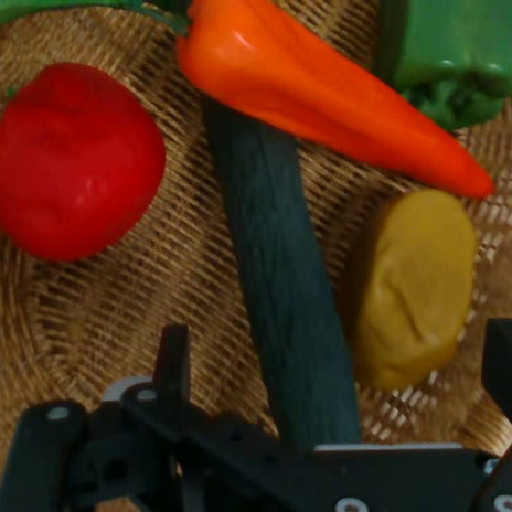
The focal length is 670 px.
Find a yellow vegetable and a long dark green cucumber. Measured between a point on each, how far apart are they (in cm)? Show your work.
Yellow vegetable: at (407, 284), depth ≈ 27.6 cm
Long dark green cucumber: at (297, 328), depth ≈ 25.1 cm
Offset in the image plane ≈ 5.1 cm
Depth offset = 27.6 − 25.1 = 2.5 cm
Total distance = √(offset in the image plane² + depth offset²) = √(5.1² + 2.5²) = 5.7 cm
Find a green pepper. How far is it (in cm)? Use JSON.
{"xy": [451, 55], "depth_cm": 29.7}
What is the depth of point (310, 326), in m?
0.25
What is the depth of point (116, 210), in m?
0.27
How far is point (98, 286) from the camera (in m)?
0.32
